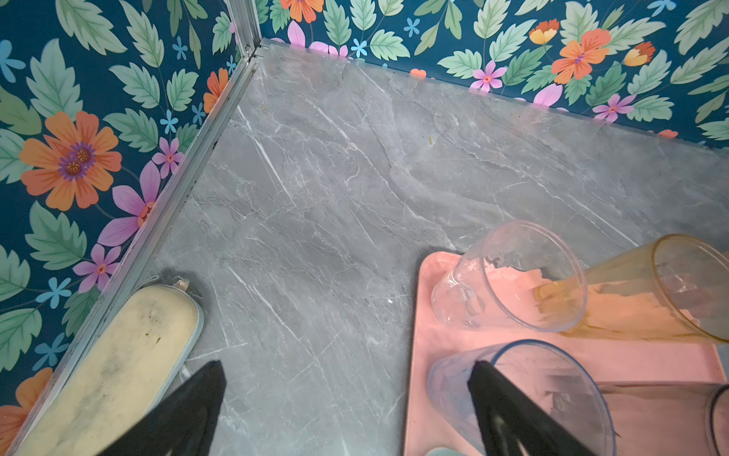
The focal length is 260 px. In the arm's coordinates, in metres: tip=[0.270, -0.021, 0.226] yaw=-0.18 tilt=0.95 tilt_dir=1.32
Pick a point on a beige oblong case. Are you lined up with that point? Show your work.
Beige oblong case: pixel (119, 367)
Where the gripper would land if lowered straight down: (334, 371)
Error right in the image ≈ -0.196 m
Error up in the image ≈ 0.003 m
Image right, in the arm's axes = (cos(yaw), sin(yaw)) = (cos(-0.18), sin(-0.18)) = (0.984, -0.179)
Image up, in the arm's axes = (-sin(yaw), cos(yaw)) = (0.179, 0.984)
Move = error right * image right + error up * image up = -0.196 * (0.984, -0.179) + 0.003 * (0.179, 0.984) = (-0.192, 0.038) m
Goal = tip + move = (0.270, -0.021) + (-0.192, 0.038) = (0.078, 0.017) m
Distance to move = sqrt((-0.192)^2 + 0.038^2) = 0.196 m
Lined up (within 0.02 m)? 0.196 >= 0.02, so no
